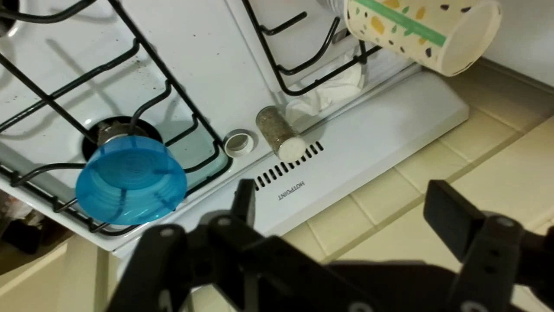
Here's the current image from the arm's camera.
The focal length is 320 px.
1. one word, left or right: which side of the cup is the small jar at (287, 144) on in the picture? Format: JSON
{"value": "left"}
2. Thinking about the cup, would the burner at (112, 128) need to go farther away from the camera or closer to the camera to end up in the same spot? Format: JSON
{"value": "closer"}
3. left or right: which way does the small jar go to reach the blue bowl at (131, 180)? Format: JSON
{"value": "left"}
4. which direction in depth does the blue bowl at (131, 180) travel to get to the cup: farther from the camera or closer to it? Format: JSON
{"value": "closer"}
5. Which is it for the cup to reach the small jar: farther from the camera, or closer to it? Format: JSON
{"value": "farther"}
6. Should the burner go left or right if it is to be horizontally centred in this photo? Format: JSON
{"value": "right"}
7. Toward the cup in the image: is the burner moved up or down? Format: JSON
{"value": "up"}
8. For grasp planning: is the width of the small jar more than 2 inches? Format: JSON
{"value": false}
